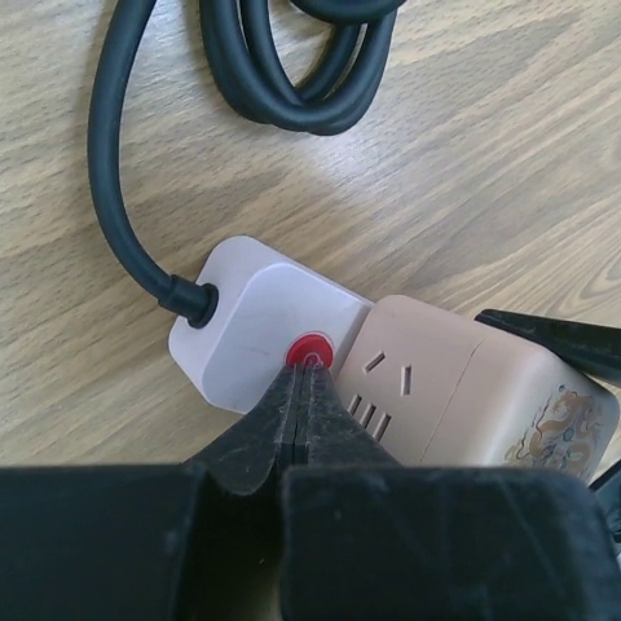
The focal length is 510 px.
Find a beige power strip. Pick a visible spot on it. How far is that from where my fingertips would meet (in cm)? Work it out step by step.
Where the fingertips would meet: at (304, 373), depth ≈ 14.9 cm
Beige power strip: at (452, 391), depth ≈ 11.9 cm
Forward = object depth - fingertip depth = 11.9 - 14.9 = -3.0 cm
Right of the fingertips ≈ 3.6 cm
Down from the fingertips ≈ 0.1 cm
Total distance = √(forward² + right² + down²) = √((-3.0)² + 3.6² + 0.1²) = 4.7 cm
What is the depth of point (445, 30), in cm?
16.5
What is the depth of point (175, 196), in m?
0.142
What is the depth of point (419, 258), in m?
0.199
